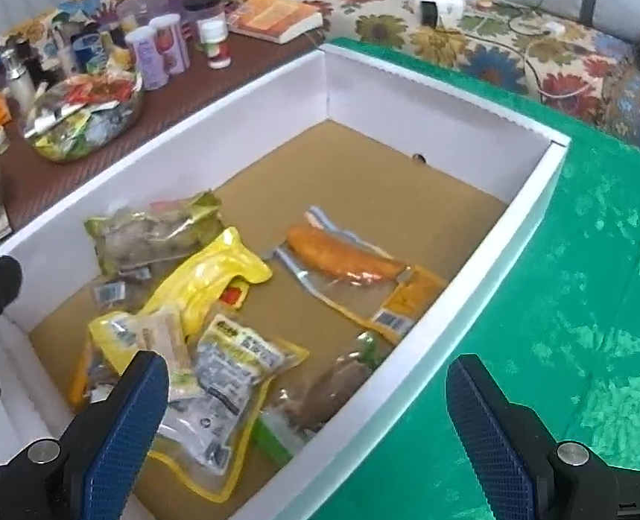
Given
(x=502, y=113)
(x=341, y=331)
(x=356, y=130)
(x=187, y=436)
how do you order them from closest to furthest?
(x=187, y=436) < (x=341, y=331) < (x=502, y=113) < (x=356, y=130)

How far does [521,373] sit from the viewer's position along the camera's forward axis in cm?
34.4

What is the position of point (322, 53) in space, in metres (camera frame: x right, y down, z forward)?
(0.004, -0.241, 0.501)

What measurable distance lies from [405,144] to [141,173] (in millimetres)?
290

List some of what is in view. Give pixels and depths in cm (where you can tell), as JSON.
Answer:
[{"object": "yellow pouch", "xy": [204, 281], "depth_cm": 36.1}, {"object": "clear yellow-edged bag", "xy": [211, 416]}, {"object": "white cardboard box", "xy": [480, 267], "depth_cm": 29.0}, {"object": "brown side table", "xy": [249, 58], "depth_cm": 86.6}, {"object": "greenish clear pack", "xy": [152, 233]}, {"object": "orange sausage pack", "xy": [346, 259], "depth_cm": 38.9}]

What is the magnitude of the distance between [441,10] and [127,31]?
28.09 inches

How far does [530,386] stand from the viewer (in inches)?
13.23

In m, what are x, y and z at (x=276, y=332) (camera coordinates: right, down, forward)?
(-0.035, 0.059, 0.369)

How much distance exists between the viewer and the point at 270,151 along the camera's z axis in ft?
1.718

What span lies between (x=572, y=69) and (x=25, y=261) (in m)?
1.031

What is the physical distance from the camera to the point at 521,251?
425 millimetres

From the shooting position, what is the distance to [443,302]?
0.275 metres

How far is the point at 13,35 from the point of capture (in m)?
0.951

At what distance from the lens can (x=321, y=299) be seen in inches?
15.15

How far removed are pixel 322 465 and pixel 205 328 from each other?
156mm

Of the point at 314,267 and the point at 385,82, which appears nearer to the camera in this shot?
the point at 314,267

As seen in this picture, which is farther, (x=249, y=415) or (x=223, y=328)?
(x=223, y=328)

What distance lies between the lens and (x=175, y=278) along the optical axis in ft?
1.185
